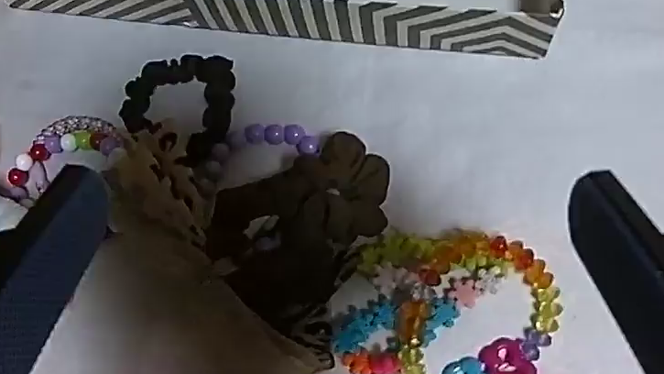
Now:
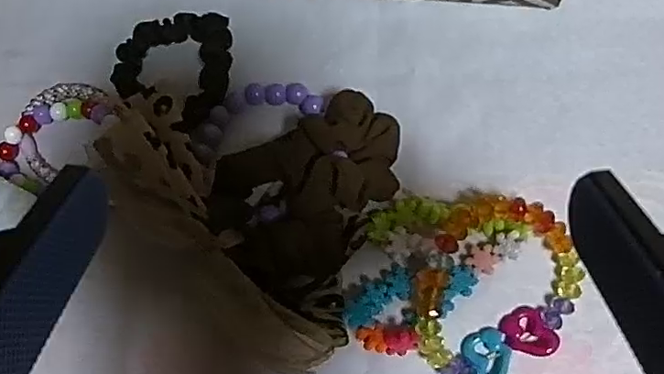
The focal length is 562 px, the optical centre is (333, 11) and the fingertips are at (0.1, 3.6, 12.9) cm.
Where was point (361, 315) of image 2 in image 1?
[347, 342]
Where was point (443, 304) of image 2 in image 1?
[426, 334]
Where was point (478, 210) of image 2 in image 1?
[461, 247]
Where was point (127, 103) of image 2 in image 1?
[135, 137]
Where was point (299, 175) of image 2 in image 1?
[293, 210]
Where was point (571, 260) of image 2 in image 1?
[549, 295]
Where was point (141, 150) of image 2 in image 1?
[146, 181]
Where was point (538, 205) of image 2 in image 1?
[518, 243]
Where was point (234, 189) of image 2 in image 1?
[233, 221]
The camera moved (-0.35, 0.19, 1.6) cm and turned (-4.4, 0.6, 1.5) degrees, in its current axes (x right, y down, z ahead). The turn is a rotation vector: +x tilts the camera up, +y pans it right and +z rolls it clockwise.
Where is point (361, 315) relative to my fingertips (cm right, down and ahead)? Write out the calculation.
In image 1: (347, 342)
Lens distortion: too large to triangulate
Depth by eye ≈ 18.4 cm
Right of the camera ≈ 1.0 cm
Down from the camera ≈ 11.1 cm
From the fingertips = (right, down, depth) - fingertips = (1.0, 11.1, 18.4) - (0.1, 3.6, 12.9) = (0.9, 7.5, 5.5) cm
Would closing now pinch that exact spot? no
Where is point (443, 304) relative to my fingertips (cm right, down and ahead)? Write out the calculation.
In image 1: (426, 334)
Lens distortion: too large to triangulate
Depth by eye ≈ 18.3 cm
Right of the camera ≈ 4.1 cm
Down from the camera ≈ 10.7 cm
From the fingertips = (right, down, depth) - fingertips = (4.1, 10.7, 18.3) - (0.1, 3.6, 12.9) = (4.0, 7.1, 5.4) cm
Would closing now pinch that exact spot? no
